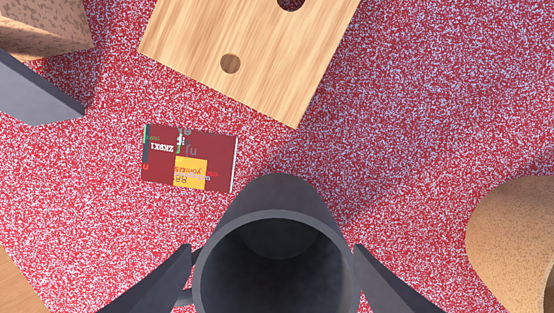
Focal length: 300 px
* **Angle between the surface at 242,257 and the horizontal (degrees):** 87
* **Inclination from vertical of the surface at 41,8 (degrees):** 0
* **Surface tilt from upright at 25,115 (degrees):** 29
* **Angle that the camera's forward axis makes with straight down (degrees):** 9
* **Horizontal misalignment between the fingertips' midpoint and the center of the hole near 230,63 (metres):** 0.10
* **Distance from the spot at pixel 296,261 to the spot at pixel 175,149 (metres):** 0.15
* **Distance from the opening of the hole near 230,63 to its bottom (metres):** 0.01
